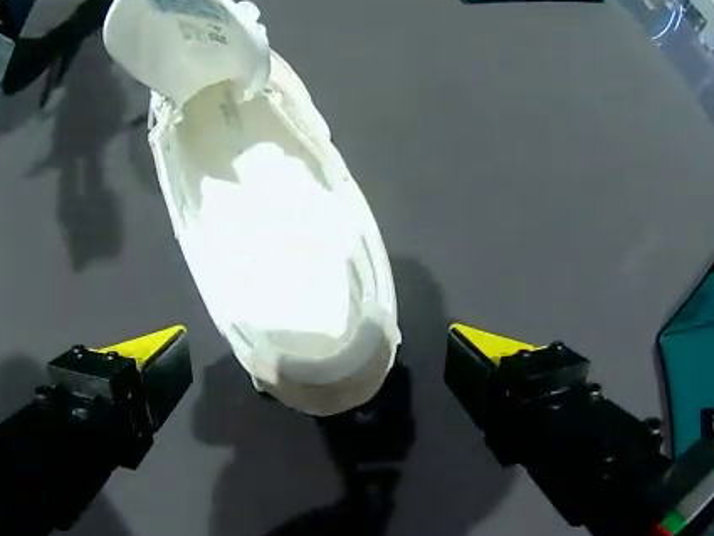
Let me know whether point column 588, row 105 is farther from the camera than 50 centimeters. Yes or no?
No
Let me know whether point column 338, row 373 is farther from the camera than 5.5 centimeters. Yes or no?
Yes
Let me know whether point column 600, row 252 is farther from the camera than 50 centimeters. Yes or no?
No
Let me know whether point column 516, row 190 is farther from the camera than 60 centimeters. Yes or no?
No
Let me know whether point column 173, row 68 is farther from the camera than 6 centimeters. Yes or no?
Yes
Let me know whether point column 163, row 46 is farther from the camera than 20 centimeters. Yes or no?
No
